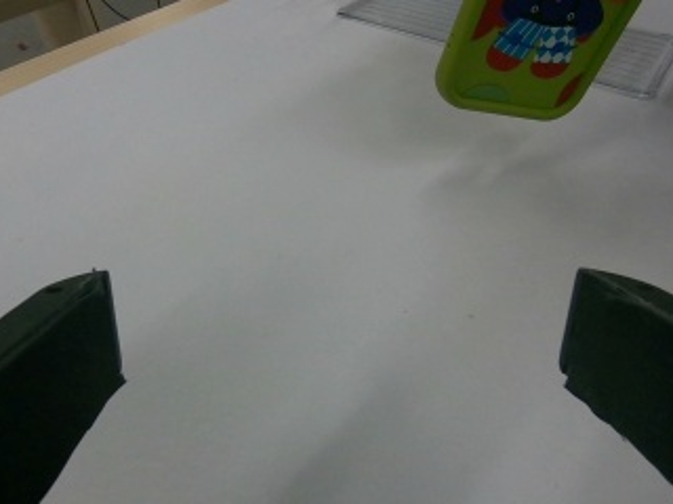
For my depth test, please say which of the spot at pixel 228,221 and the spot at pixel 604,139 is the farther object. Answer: The spot at pixel 604,139
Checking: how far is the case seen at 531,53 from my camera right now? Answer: About 219 mm
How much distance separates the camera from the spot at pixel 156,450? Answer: About 156 mm
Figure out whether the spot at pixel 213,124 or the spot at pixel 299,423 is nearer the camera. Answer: The spot at pixel 299,423
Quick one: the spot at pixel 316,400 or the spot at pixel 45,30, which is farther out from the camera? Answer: The spot at pixel 45,30
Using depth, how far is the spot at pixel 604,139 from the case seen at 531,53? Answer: About 94 mm
